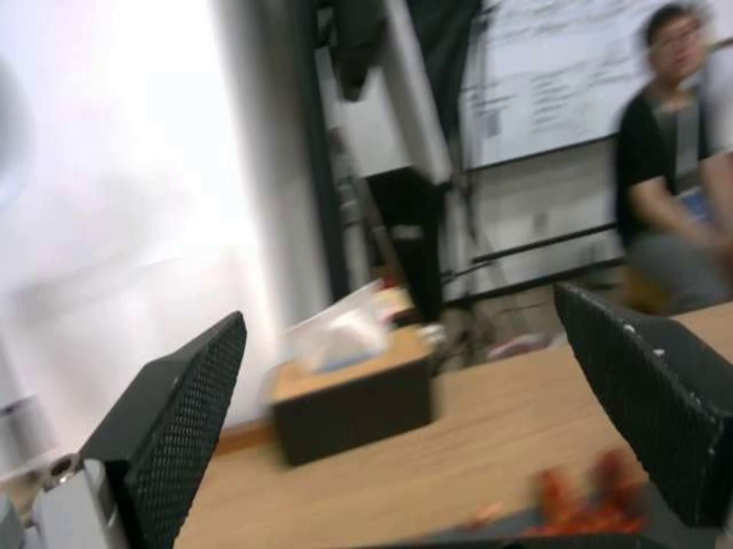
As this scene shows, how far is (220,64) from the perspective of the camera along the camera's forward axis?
0.494 metres

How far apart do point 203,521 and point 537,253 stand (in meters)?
2.678

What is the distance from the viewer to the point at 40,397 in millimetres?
591

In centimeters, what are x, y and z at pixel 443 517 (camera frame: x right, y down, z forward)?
(8.3, 18.9, 38.9)

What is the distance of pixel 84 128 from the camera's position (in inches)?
20.00

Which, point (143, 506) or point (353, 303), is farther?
point (353, 303)

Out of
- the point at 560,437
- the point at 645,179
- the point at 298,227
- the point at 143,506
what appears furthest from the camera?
the point at 645,179

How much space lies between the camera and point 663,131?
1.442 m

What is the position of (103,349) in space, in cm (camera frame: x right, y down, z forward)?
(-41.3, 8.4, 57.9)

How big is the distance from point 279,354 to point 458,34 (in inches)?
36.19

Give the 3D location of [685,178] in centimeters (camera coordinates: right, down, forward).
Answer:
(127.9, -30.0, 146.4)

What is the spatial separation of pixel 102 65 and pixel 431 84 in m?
0.857

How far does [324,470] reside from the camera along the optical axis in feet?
1.592

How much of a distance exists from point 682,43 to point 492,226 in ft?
4.462

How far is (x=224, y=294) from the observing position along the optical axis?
0.526 meters

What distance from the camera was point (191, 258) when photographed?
1.746ft

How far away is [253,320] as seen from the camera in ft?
1.775

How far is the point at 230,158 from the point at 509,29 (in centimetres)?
223.7

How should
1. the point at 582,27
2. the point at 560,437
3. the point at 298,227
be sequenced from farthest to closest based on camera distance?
the point at 582,27 > the point at 298,227 > the point at 560,437

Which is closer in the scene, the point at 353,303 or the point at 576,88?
the point at 353,303

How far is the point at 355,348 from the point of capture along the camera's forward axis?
1.654 feet

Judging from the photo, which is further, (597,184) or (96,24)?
(597,184)

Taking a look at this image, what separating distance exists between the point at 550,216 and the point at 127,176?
8.854 feet
